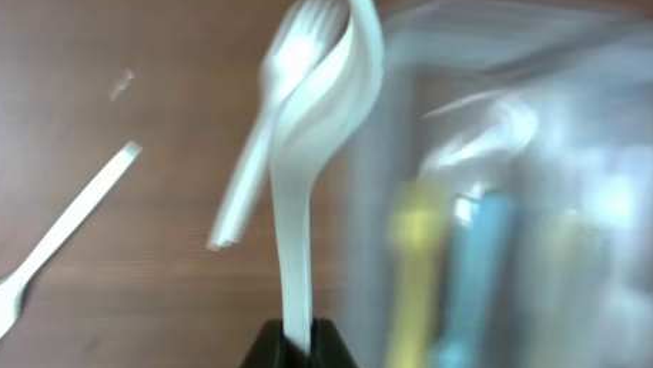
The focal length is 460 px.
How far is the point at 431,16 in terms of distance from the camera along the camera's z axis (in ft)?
1.002

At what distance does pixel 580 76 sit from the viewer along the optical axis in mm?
331

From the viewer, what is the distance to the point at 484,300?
32.6cm

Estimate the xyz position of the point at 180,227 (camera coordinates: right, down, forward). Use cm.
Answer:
(-8.9, 2.7, 27.9)

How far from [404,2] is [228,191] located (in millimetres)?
166

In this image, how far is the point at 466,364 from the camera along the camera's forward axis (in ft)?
1.074

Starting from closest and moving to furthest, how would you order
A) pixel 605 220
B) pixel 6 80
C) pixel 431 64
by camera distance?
pixel 6 80 < pixel 431 64 < pixel 605 220

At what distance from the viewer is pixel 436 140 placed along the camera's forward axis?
311 mm

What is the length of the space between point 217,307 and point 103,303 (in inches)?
2.67

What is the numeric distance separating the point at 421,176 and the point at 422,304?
87 millimetres

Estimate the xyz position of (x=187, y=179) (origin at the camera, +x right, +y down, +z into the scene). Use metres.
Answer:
(-0.085, -0.003, 0.278)

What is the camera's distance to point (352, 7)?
0.967 feet

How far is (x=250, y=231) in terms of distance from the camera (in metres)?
0.289

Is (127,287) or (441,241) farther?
(441,241)

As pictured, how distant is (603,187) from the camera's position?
339mm

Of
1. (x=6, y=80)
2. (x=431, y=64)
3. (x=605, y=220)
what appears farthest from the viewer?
(x=605, y=220)

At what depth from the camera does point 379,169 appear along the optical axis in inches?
11.96

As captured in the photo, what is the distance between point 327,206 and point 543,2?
206mm

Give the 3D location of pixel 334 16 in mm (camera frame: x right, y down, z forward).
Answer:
(5, -106, 292)

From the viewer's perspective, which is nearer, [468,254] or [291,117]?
[291,117]

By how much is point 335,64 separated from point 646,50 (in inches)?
9.23

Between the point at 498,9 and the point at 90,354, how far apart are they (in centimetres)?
34.3

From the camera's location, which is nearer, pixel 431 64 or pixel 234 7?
pixel 234 7
